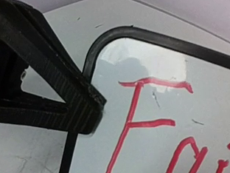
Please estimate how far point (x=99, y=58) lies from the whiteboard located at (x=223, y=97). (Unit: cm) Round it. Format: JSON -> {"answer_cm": 6}
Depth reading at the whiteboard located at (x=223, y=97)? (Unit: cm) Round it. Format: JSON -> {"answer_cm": 10}
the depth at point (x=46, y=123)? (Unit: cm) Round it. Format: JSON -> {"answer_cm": 12}
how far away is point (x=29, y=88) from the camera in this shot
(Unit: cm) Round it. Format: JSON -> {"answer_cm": 38}
